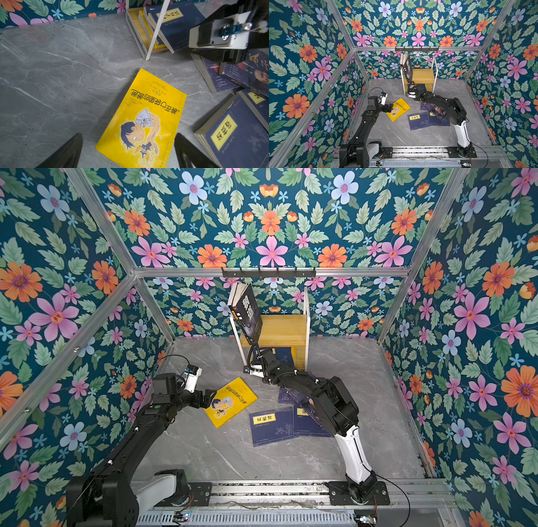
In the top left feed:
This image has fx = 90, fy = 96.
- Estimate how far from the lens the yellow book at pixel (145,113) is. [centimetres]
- 22.3 cm
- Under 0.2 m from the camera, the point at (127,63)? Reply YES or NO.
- NO
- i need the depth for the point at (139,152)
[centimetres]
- 19.1 cm
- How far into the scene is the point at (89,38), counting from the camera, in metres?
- 0.325 m
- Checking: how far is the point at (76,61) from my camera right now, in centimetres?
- 28.6 cm
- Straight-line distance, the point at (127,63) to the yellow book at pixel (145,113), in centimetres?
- 15.5 cm
